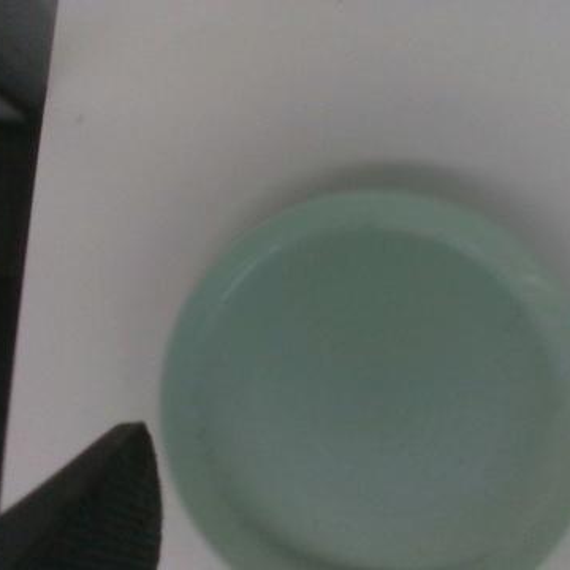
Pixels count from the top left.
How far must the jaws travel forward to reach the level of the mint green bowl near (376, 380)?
17.8 centimetres.

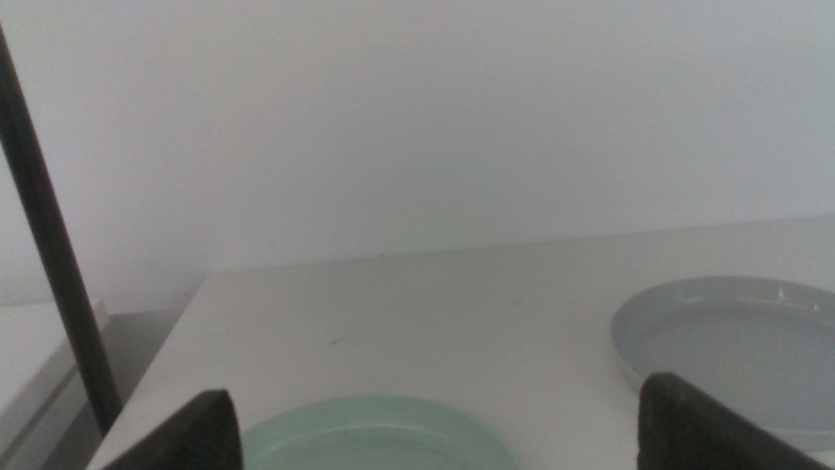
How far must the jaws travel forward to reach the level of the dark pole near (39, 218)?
28.0 centimetres.

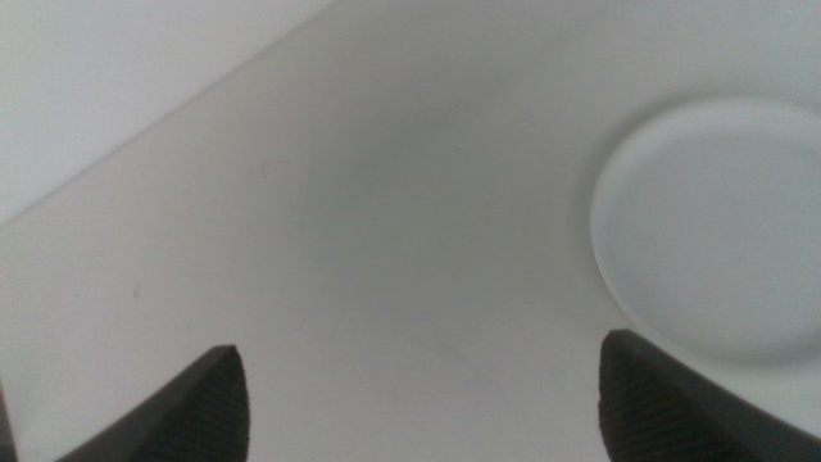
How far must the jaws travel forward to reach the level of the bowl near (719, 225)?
25.7 centimetres.

